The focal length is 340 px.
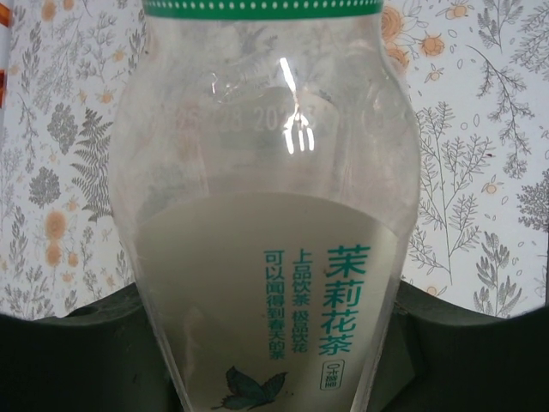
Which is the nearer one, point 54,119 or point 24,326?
point 24,326

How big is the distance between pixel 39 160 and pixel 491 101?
57.3 centimetres

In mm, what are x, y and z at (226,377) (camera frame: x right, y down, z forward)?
(-8, 31, 60)

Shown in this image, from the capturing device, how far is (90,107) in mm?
460

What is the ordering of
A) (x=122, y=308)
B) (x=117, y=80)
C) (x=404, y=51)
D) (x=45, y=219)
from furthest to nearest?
(x=45, y=219) > (x=117, y=80) > (x=404, y=51) > (x=122, y=308)

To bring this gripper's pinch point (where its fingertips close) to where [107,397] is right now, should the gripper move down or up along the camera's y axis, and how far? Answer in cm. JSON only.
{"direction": "down", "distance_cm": 1.8}

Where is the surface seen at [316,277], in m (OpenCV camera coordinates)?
(0.007, 0.011, 0.052)

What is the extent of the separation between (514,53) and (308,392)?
1.185 feet

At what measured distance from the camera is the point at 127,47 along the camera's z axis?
444mm

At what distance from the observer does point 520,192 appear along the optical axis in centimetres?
29.3

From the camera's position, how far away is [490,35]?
1.004 feet

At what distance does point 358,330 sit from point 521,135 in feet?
1.063

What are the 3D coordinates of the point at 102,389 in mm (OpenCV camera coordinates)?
(-31, 34, 61)

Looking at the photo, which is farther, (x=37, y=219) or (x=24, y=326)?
(x=37, y=219)

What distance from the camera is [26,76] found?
1.658 feet

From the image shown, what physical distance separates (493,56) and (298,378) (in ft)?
1.171

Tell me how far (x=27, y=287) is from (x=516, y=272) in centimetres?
60.4

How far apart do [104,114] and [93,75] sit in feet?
0.204

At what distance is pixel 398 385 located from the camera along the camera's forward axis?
0.070 m

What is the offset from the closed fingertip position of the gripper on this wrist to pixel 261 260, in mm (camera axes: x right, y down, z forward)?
(-3, -11, -99)

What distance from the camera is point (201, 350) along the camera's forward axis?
6.0cm

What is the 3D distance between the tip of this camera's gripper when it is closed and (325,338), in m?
0.092

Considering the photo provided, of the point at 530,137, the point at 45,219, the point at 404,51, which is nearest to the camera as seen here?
the point at 530,137

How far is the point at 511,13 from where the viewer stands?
30.1cm

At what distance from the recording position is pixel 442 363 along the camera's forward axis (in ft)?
0.173

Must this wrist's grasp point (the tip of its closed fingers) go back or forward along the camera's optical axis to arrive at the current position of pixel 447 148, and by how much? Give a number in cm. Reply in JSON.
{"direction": "forward", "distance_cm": 16.4}
